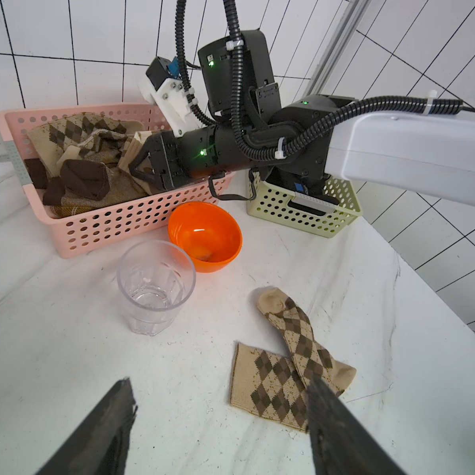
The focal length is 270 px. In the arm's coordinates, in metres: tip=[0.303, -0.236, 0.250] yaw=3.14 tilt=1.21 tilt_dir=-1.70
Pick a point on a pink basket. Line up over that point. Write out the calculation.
Pink basket: pixel (84, 231)
Spot straight below the gripper: (137, 452)
Error right in the image ≈ -0.105 m
Error up in the image ≈ 0.203 m
Image right, in the arm's axes = (cos(yaw), sin(yaw)) = (cos(3.14), sin(3.14)) = (-1.000, 0.002)
Image up, in the arm's axes = (-sin(yaw), cos(yaw)) = (-0.002, -1.000)
Move = error right × image right + error up × image up = -0.105 × (-1.000, 0.002) + 0.203 × (-0.002, -1.000) = (0.105, -0.203) m
New position = tip + move = (0.303, -0.236) + (0.105, -0.203) = (0.408, -0.439) m
Length of the move = √(0.105² + (-0.203)²) = 0.229 m
Lined up before moving (within 0.02 m)? 0.229 ≥ 0.02, so no
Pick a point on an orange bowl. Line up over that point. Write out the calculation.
Orange bowl: pixel (203, 230)
Spot straight below the gripper: (137, 452)
Error right in the image ≈ 0.057 m
Error up in the image ≈ 0.269 m
Image right, in the arm's axes = (cos(yaw), sin(yaw)) = (cos(3.14), sin(3.14)) = (-1.000, 0.002)
Image up, in the arm's axes = (-sin(yaw), cos(yaw)) = (-0.002, -1.000)
Move = error right × image right + error up × image up = 0.057 × (-1.000, 0.002) + 0.269 × (-0.002, -1.000) = (-0.058, -0.269) m
New position = tip + move = (0.303, -0.236) + (-0.058, -0.269) = (0.245, -0.505) m
Length of the move = √((-0.058)² + (-0.269)²) = 0.275 m
Lined up before moving (within 0.02 m)? 0.275 ≥ 0.02, so no
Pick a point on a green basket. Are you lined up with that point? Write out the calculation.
Green basket: pixel (269, 206)
Spot straight below the gripper: (137, 452)
Error right in the image ≈ 0.179 m
Error up in the image ≈ 0.345 m
Image right, in the arm's axes = (cos(yaw), sin(yaw)) = (cos(3.14), sin(3.14)) = (-1.000, 0.002)
Image up, in the arm's axes = (-sin(yaw), cos(yaw)) = (-0.002, -1.000)
Move = error right × image right + error up × image up = 0.179 × (-1.000, 0.002) + 0.345 × (-0.002, -1.000) = (-0.180, -0.345) m
New position = tip + move = (0.303, -0.236) + (-0.180, -0.345) = (0.123, -0.581) m
Length of the move = √((-0.180)² + (-0.345)²) = 0.389 m
Lined up (within 0.02 m)? 0.389 ≥ 0.02, so no
